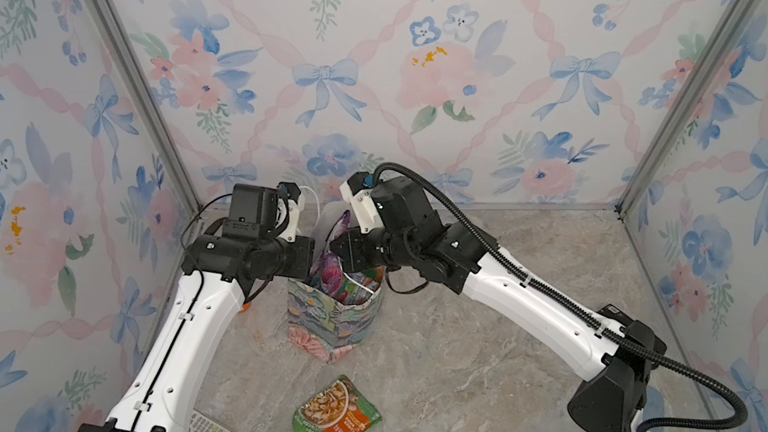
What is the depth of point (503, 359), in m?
0.955
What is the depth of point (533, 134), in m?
1.100
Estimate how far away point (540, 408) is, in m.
0.888
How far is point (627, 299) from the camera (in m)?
1.051
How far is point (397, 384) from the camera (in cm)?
91.8
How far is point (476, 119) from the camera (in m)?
1.072
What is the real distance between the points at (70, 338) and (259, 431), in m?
0.368
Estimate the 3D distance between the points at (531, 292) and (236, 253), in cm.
34.7
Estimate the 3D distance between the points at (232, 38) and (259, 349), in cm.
64.6
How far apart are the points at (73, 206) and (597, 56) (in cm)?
105.8
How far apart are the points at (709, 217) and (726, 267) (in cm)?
11.7
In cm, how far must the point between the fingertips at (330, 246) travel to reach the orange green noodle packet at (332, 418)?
34.4
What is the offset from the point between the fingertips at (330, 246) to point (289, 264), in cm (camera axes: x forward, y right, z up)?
-7.1, -5.5, -3.0
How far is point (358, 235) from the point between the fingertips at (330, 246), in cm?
10.5
